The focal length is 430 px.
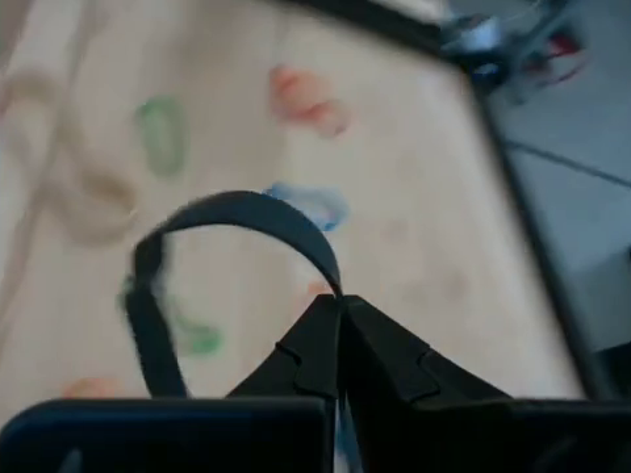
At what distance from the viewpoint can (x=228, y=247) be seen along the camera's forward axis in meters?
0.32

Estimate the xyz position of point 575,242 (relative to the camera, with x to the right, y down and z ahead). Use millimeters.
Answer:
(1281, 30, 2157)

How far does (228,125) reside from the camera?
38.5 cm

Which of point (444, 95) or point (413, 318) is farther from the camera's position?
point (444, 95)

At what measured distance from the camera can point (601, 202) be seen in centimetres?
247.7

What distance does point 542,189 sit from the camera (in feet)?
7.42

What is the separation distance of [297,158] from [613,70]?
439.9 cm

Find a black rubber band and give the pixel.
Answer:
(217, 209)

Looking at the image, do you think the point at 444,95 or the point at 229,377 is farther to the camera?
the point at 444,95

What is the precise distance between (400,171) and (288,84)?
0.496ft

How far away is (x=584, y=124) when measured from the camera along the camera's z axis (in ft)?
9.55

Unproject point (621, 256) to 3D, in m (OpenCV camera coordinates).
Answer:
(1.593, 0.107, 2.285)

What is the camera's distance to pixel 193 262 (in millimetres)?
304

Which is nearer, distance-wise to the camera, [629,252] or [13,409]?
[13,409]

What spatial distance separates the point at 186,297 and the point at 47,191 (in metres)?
0.12

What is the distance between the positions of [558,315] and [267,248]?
0.33 metres

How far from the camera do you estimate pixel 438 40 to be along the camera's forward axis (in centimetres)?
63.2

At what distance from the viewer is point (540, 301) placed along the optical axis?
0.46m
